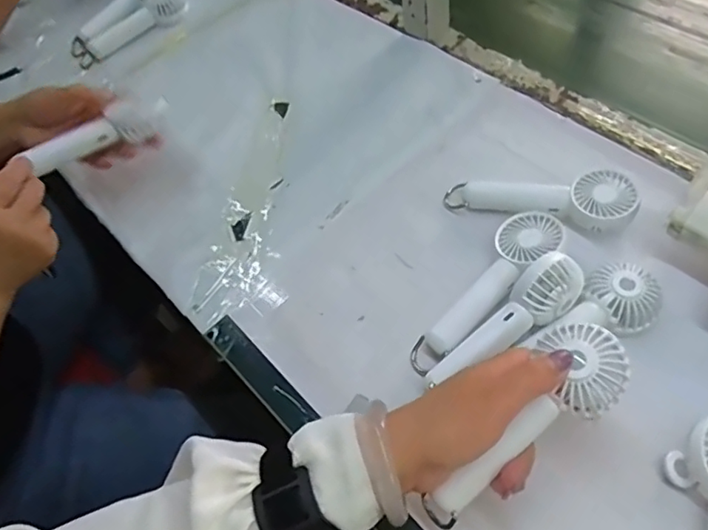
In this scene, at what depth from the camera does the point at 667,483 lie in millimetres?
373

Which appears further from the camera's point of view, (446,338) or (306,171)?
(306,171)

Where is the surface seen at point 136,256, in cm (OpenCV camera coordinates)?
(-20.2, -0.8, 53.7)

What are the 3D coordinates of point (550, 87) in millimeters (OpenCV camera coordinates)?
(213, -193, 598)

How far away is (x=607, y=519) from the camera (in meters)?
0.376

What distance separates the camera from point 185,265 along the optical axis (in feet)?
1.756

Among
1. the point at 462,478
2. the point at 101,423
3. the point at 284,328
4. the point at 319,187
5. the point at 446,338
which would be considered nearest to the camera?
the point at 462,478

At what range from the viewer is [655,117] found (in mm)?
666

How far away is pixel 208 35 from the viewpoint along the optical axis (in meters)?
0.734

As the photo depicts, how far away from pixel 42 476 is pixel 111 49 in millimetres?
516

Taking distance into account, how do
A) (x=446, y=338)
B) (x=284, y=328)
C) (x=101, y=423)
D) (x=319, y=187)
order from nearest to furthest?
(x=446, y=338) < (x=284, y=328) < (x=319, y=187) < (x=101, y=423)

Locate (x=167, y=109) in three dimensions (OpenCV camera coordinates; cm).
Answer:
(-18.6, -15.6, 56.9)

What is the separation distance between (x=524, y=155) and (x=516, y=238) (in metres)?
0.134

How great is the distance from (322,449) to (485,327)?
0.165 m

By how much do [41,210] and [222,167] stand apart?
16.8cm

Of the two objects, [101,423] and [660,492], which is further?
[101,423]

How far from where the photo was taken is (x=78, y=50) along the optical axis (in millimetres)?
747

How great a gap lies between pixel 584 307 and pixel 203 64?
1.641 ft

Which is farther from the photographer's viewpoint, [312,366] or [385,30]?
[385,30]

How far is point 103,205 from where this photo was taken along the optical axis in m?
0.570

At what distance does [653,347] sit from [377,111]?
362 mm

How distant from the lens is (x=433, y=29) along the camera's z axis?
0.652 meters

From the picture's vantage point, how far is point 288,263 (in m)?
0.526
